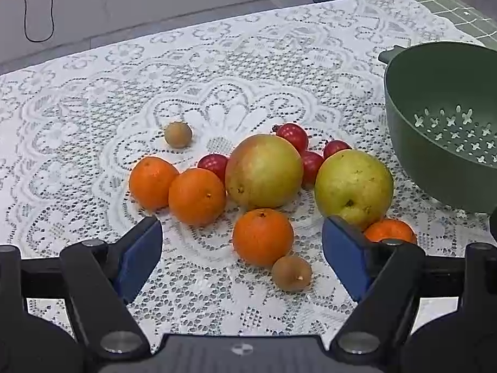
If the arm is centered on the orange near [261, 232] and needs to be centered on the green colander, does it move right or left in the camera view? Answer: Right.
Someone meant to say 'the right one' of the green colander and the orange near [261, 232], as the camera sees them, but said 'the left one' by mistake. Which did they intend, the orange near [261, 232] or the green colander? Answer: The green colander.
